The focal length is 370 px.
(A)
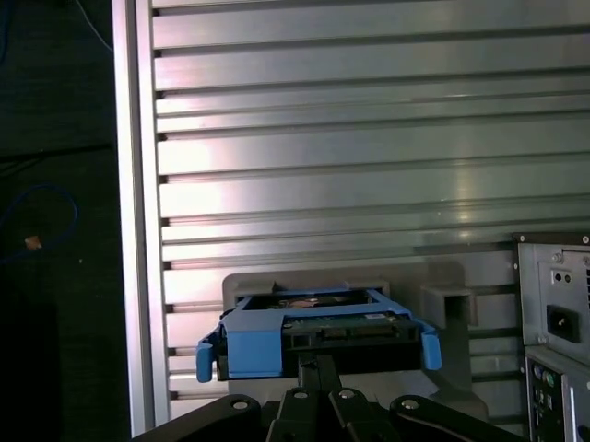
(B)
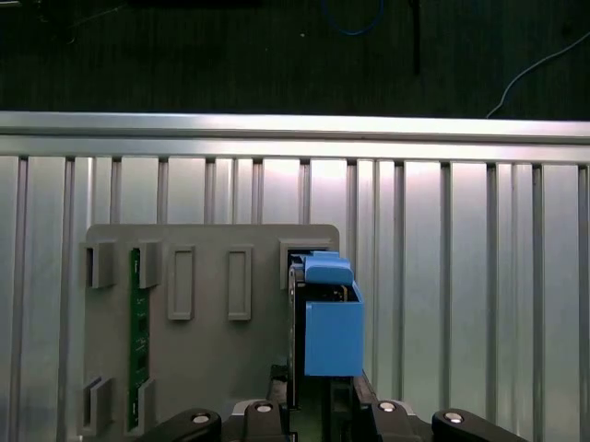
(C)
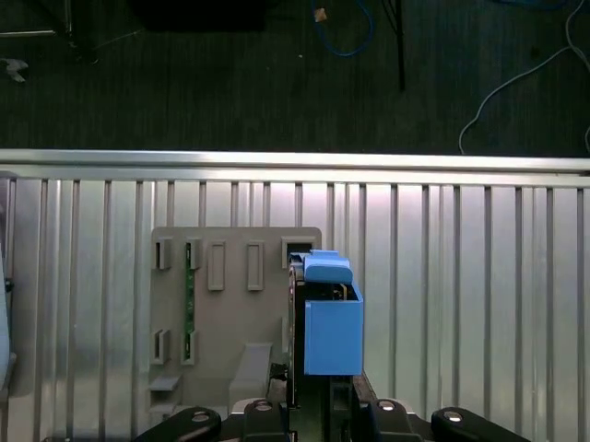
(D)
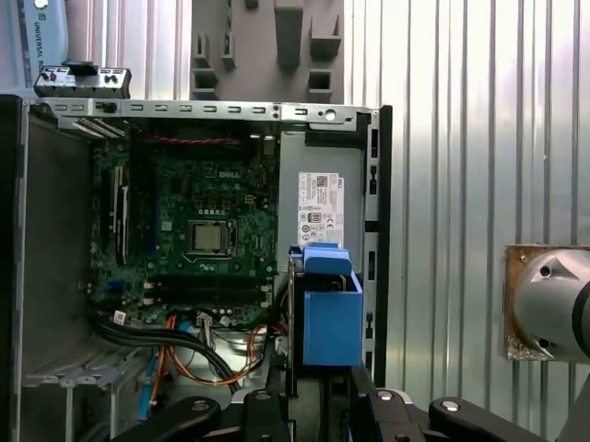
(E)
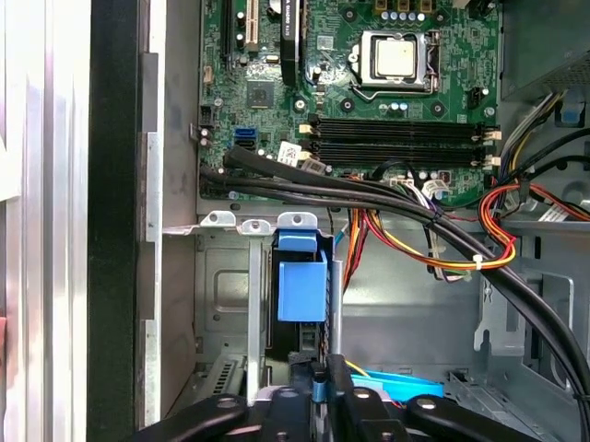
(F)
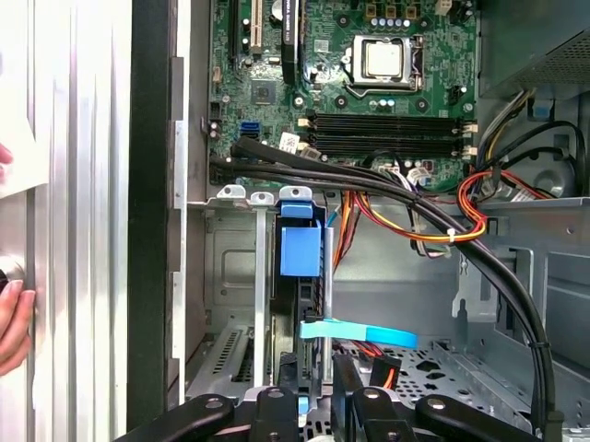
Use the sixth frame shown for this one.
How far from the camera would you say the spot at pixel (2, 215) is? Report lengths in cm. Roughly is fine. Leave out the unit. 35
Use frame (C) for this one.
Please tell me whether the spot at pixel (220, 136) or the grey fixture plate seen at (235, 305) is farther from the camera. spot at pixel (220, 136)
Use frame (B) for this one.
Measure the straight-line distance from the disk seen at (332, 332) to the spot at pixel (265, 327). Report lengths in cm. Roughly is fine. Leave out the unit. 18
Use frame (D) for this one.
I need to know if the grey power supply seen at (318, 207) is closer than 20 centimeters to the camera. No.
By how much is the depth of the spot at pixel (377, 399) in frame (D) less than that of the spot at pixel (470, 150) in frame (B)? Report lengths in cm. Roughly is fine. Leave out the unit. 20
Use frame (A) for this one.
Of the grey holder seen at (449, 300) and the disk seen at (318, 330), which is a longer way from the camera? grey holder
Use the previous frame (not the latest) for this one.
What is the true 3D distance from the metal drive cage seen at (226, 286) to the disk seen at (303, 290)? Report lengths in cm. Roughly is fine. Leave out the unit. 17
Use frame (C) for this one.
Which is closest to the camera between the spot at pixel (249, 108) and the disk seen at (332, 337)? disk seen at (332, 337)
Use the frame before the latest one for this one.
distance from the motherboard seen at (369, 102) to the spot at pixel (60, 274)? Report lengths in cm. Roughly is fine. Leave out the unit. 30
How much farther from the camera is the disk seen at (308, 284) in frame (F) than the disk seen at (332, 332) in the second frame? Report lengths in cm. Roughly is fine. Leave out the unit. 8
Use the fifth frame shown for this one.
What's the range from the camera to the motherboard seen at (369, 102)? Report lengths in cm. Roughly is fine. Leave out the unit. 30
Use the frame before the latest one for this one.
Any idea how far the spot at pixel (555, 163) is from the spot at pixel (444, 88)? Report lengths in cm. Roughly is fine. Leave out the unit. 12
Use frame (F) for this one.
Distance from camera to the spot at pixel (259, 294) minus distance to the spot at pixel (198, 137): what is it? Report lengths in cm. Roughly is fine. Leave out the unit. -10
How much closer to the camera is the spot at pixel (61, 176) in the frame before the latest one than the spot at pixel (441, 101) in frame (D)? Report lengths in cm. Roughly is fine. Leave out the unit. 19
